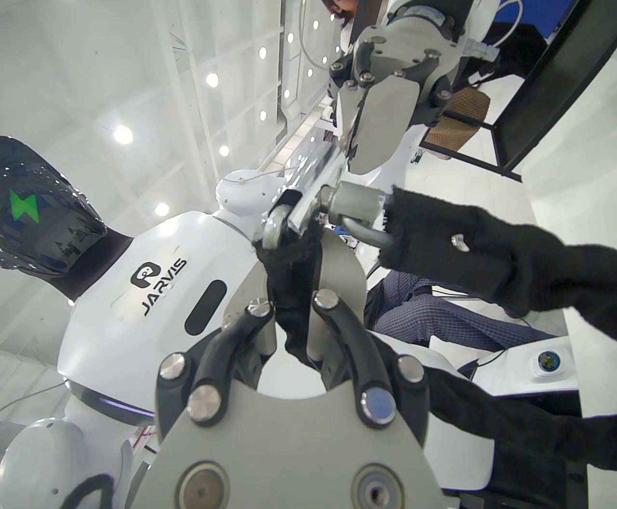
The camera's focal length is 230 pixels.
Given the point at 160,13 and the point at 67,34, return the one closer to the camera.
The point at 67,34 is nearer.
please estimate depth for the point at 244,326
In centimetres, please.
About 8 cm.
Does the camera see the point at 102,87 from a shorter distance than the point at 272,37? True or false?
True.
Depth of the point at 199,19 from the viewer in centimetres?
I'd estimate 355 cm.
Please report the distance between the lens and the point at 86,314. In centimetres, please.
I'd estimate 26 cm.
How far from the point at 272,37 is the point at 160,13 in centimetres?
approx 294 cm
